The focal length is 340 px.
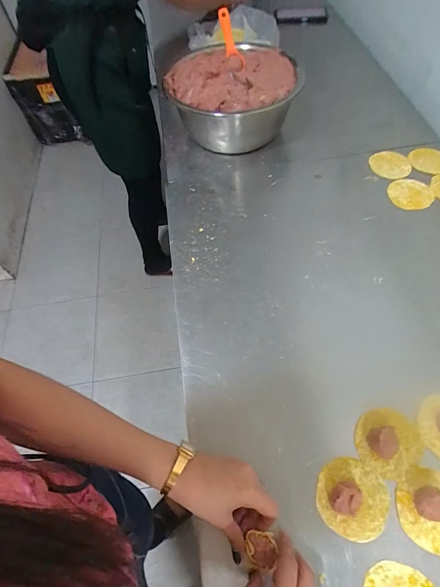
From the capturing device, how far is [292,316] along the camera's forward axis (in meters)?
0.532

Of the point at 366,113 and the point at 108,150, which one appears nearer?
the point at 366,113

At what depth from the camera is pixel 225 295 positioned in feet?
1.852

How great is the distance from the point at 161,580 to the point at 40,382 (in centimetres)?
97.2

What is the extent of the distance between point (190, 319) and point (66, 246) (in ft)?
4.568

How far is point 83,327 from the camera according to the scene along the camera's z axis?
1449mm

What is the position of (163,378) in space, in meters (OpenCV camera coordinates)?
(-0.215, 0.325, 1.291)

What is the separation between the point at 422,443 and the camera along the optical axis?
16.86 inches

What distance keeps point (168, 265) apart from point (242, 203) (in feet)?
2.952

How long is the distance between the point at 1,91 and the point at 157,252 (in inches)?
49.30

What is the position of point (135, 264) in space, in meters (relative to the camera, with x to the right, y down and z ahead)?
(-0.388, -0.133, 1.544)

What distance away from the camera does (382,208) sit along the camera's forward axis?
63.8 cm

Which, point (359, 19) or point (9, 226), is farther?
point (9, 226)

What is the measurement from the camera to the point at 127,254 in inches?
62.51

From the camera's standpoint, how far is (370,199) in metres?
0.648

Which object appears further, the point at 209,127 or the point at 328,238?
the point at 209,127

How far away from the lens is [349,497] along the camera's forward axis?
1.251 feet

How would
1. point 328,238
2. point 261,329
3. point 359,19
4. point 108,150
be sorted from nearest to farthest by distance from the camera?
point 261,329
point 328,238
point 359,19
point 108,150

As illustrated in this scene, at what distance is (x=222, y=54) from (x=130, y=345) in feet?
3.485

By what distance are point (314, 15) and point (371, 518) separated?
118.8 centimetres

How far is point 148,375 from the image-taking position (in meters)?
1.307

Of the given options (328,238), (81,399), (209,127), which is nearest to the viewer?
(81,399)

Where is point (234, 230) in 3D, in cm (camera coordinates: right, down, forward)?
(2.8, -11.9, 63.1)
